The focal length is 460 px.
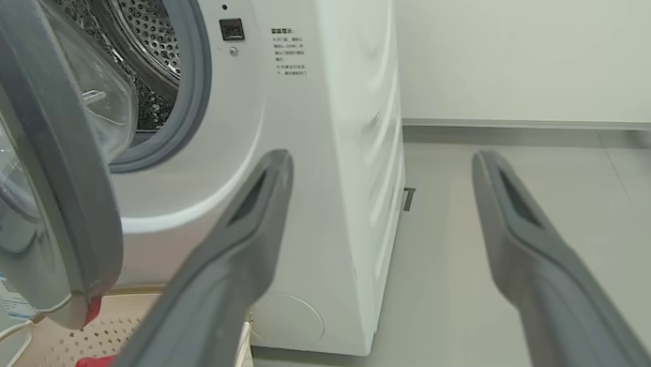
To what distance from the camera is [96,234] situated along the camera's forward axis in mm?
318

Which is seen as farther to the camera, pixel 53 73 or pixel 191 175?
pixel 191 175

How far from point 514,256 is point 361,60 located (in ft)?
1.632

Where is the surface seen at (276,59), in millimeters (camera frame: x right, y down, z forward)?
(-48, -119, 441)

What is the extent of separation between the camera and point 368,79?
0.602 m

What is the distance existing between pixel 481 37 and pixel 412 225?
442 mm

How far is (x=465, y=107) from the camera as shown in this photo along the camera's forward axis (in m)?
1.054

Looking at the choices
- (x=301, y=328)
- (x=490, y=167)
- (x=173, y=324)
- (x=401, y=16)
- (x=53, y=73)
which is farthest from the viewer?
(x=401, y=16)

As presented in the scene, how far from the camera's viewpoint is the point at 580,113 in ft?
3.222

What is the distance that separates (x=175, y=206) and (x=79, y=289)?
252mm

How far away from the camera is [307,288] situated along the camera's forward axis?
0.591 m

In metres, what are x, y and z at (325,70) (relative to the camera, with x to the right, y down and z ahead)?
(-0.001, -0.108, 0.437)

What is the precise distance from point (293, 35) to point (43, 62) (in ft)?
0.705

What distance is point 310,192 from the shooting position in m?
0.513

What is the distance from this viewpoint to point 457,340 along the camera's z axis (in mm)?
656

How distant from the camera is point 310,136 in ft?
1.565

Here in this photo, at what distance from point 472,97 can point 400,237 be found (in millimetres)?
398

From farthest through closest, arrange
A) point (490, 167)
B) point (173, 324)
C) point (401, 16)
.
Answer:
point (401, 16)
point (490, 167)
point (173, 324)

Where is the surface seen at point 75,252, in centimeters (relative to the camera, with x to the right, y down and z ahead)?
(-16.7, 4.6, 32.0)

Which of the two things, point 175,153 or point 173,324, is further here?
point 175,153

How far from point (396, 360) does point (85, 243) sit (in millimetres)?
468

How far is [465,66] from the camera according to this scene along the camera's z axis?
1.003 m
